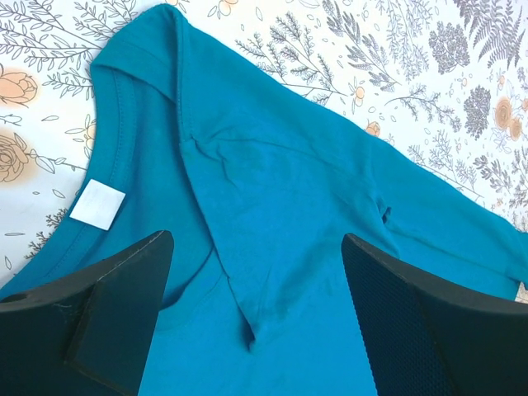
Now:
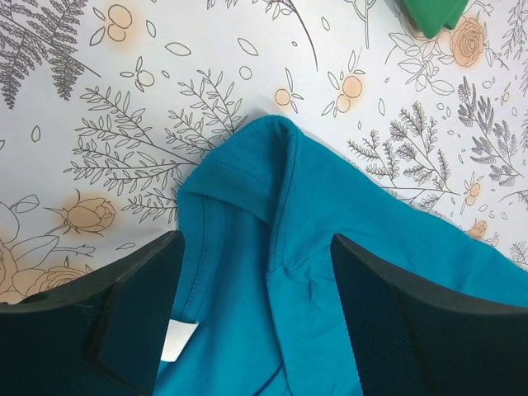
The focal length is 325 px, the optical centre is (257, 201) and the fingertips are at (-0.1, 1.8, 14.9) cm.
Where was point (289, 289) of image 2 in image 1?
[203, 164]
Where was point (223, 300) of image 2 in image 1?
[143, 170]
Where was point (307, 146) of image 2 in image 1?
[195, 33]
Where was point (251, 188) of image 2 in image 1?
[153, 67]
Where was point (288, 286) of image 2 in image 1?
[202, 162]
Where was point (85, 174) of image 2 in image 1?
[6, 50]
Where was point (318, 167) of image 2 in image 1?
[208, 53]
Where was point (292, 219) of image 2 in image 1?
[194, 97]
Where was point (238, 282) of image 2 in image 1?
[154, 150]
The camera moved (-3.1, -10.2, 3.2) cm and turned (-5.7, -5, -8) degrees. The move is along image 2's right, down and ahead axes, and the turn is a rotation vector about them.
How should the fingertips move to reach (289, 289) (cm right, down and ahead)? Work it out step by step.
Same point in image 1: (203, 164)
Lens distortion: small
Without the rotation = (203, 164) rotated by (5.7, 5, 8) degrees = (239, 126)
Shift in y = 126 − 289 = -163 px
Pixels from centre = 126 − 201 = -75 px
Depth = (focal length × move down − pixels from centre × move ahead) / shift = (325 × (-10.2) − (-75) × 3.2) / (-163) = (-3315 − (-240)) / (-163) = -3075 / (-163) = 18.9 cm
Right of the camera = (x − centre x) × depth / focal length = (289 − 257) × 18.9 / 325 = 1.9 cm
Down from the camera = (y − centre y) × depth / focal length = (289 − 201) × 18.9 / 325 = 5.1 cm
Offset = (right, down, depth) − fingertips = (1.9, 5.1, 18.9) − (-0.1, 1.8, 14.9) = (2.0, 3.3, 4.0) cm
Would closing now pinch that exact spot? no
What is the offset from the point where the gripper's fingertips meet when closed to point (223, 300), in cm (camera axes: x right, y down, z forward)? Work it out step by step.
Same point in image 1: (143, 170)
Lens distortion: small
Without the rotation = (143, 170) rotated by (5.7, 5, 8) degrees = (180, 125)
Shift in y = 125 − 300 = -175 px
Pixels from centre = 125 − 201 = -76 px
Depth = (focal length × move down − pixels from centre × move ahead) / shift = (325 × (-10.2) − (-76) × 3.2) / (-175) = (-3315 − (-243.2)) / (-175) = -3071.8 / (-175) = 17.6 cm
Right of the camera = (x − centre x) × depth / focal length = (223 − 257) × 17.6 / 325 = -1.8 cm
Down from the camera = (y − centre y) × depth / focal length = (300 − 201) × 17.6 / 325 = 5.4 cm
Offset = (right, down, depth) − fingertips = (-1.8, 5.4, 17.6) − (-0.1, 1.8, 14.9) = (-1.7, 3.6, 2.7) cm
Would closing now pinch that exact spot? no
